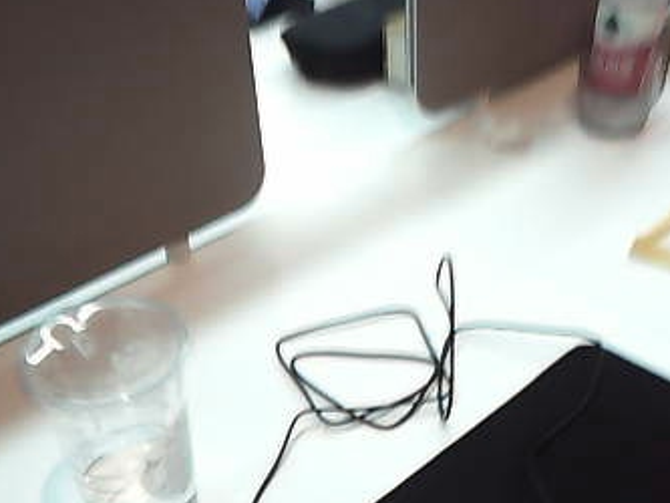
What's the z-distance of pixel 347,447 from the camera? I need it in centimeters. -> 62.4 cm
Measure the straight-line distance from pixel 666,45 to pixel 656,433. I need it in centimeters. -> 46.9 cm
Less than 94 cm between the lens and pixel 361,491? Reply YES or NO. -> YES
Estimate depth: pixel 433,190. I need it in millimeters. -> 906 mm
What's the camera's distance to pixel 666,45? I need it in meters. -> 0.934 m
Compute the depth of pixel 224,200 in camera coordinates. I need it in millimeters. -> 832 mm
